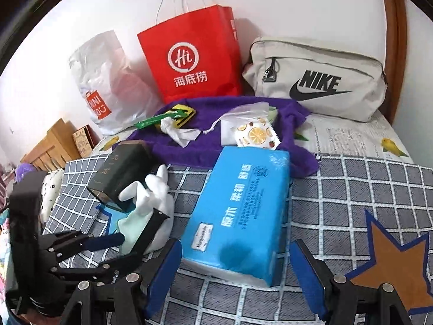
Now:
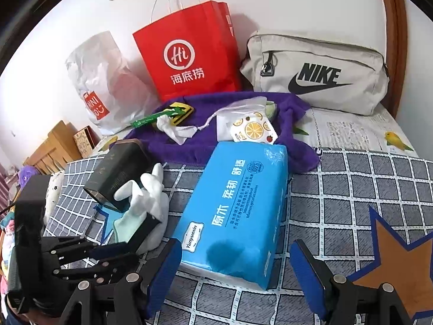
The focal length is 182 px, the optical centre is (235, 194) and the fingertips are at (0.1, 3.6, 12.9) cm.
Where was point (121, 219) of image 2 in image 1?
[126, 219]
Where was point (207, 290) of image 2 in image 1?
[213, 288]
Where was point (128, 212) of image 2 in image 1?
[134, 213]
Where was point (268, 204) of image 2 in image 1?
[274, 207]
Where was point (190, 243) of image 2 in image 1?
[201, 243]
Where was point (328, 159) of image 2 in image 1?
[327, 164]
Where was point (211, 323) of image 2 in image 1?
[217, 320]
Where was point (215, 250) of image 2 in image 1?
[225, 249]
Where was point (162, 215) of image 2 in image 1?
[169, 216]
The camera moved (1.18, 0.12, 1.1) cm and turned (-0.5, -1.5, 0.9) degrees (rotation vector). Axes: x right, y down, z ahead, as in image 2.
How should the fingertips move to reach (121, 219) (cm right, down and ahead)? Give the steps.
Same point in image 1: (126, 219)
Lens distortion: too large to triangulate
Depth by eye ≈ 23.0 cm
Right of the camera ≈ -16.8 cm
Down from the camera ≈ 3.7 cm
Offset = (right, down, depth) − fingertips = (-16.8, 3.7, 23.0) − (0.1, 3.6, 12.9) = (-16.9, 0.1, 10.1) cm
Between the fingers? no
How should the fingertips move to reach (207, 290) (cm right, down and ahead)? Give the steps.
Same point in image 1: (213, 288)
Lens distortion: too large to triangulate
Depth by eye ≈ 17.0 cm
Right of the camera ≈ -2.9 cm
Down from the camera ≈ 10.1 cm
Offset = (right, down, depth) − fingertips = (-2.9, 10.1, 17.0) − (0.1, 3.6, 12.9) = (-3.0, 6.5, 4.1) cm
Between the fingers? no
